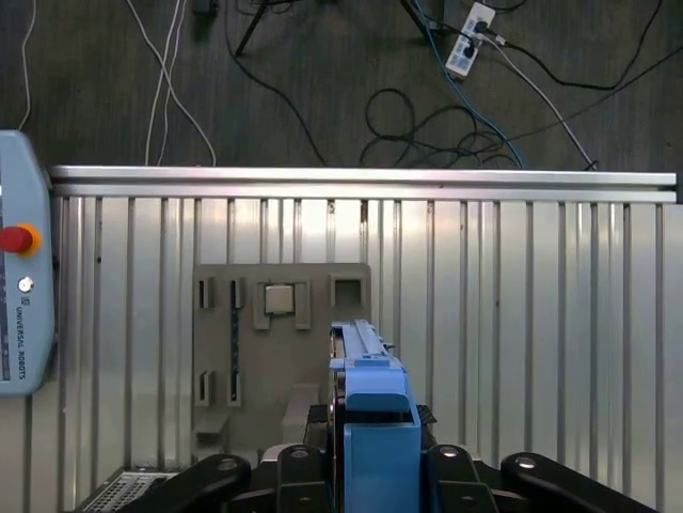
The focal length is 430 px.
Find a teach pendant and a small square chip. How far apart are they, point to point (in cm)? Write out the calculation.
Teach pendant: pixel (21, 290), depth ≈ 46.5 cm
Small square chip: pixel (279, 300), depth ≈ 48.8 cm
Gap in the image plane ≈ 28.3 cm
Depth gap = 48.8 - 46.5 = 2.3 cm
Total distance = √(gap in the image plane² + depth gap²) = √(28.3² + 2.3²) = 28.4 cm
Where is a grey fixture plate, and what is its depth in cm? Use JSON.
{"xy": [283, 322], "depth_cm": 49.6}
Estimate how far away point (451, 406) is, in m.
0.505
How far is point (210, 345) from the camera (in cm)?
49.7
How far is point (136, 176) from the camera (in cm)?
50.7
